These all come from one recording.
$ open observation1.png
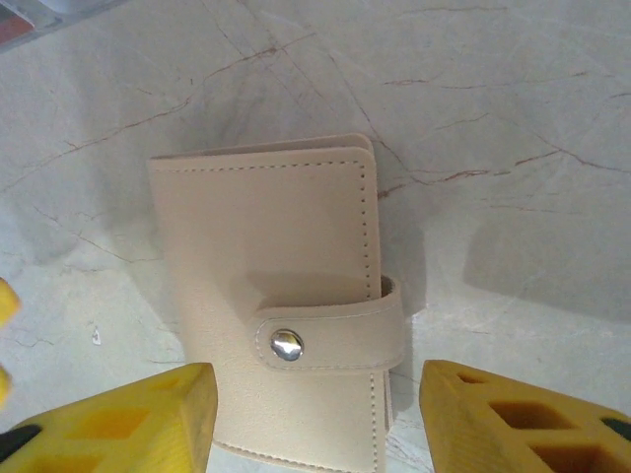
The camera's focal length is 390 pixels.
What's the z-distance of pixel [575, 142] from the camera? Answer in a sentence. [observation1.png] The camera is 9.3 cm from pixel [575, 142].
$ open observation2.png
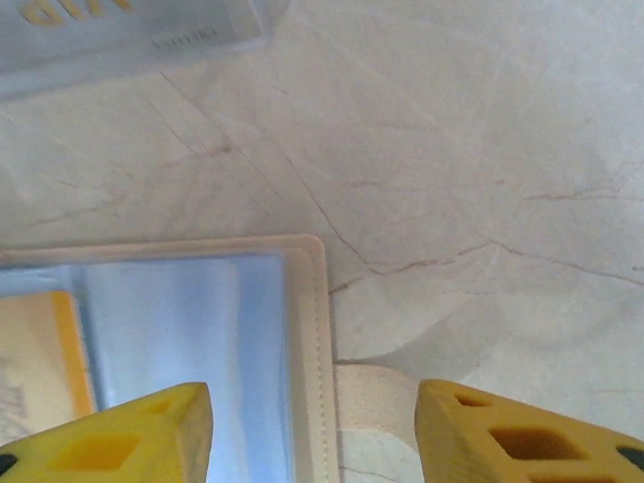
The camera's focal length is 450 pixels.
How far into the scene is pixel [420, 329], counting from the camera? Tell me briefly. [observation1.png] About 12.3 cm from the camera.
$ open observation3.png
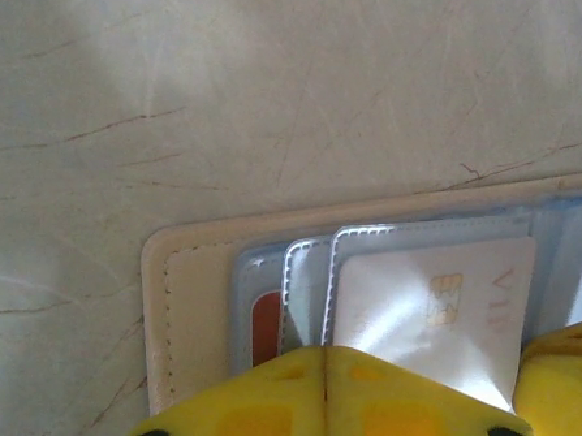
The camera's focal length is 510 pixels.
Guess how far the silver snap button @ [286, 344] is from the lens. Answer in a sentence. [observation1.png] I'd say 10.7 cm.
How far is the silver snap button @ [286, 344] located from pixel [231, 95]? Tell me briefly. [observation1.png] Around 7.9 cm, point to point.
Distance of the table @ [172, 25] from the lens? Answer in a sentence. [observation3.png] That's 7.2 cm.
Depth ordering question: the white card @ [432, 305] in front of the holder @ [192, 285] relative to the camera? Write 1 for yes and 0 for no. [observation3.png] 0
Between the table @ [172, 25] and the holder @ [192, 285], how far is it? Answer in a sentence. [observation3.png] My estimate is 4.1 cm.
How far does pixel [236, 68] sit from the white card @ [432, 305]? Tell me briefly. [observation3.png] Somewhere around 6.5 cm.
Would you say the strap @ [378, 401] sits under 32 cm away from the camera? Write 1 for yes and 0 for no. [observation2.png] 1
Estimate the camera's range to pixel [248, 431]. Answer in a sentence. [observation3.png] I'd estimate 7.4 cm.
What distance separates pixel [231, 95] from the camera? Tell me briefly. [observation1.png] Around 12.4 cm.
